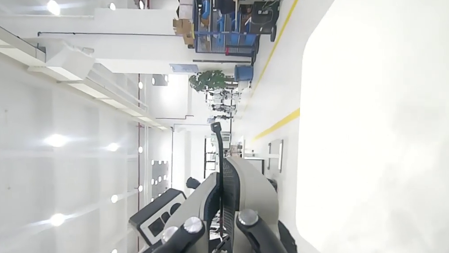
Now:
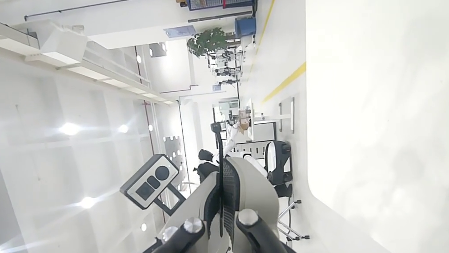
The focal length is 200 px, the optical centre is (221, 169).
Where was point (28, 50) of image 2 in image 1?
[33, 61]
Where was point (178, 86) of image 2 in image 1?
[174, 114]
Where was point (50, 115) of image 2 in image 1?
[39, 124]
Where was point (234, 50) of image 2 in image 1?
[231, 90]
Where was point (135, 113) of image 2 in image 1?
[127, 134]
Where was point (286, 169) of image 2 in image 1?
hidden
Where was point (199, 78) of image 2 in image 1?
[196, 110]
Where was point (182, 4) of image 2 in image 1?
[189, 46]
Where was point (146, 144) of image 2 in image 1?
[132, 165]
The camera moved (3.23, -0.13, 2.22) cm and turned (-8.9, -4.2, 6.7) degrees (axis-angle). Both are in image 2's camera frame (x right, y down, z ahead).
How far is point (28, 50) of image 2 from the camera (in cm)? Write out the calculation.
In image 1: (33, 61)
Lens distortion: small
Without the rotation = (33, 61) rotated by (8.9, 4.2, -6.7) degrees = (31, 50)
Disparity in x = 31 - 28 = 3 px, too small to triangulate
Depth ~ 385.2 cm
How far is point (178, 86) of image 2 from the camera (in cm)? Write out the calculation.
In image 1: (174, 114)
Lens distortion: small
Without the rotation = (174, 114) rotated by (8.9, 4.2, -6.7) degrees = (179, 85)
Disparity in x = 179 - 178 = 1 px, too small to triangulate
Depth ~ 714.8 cm
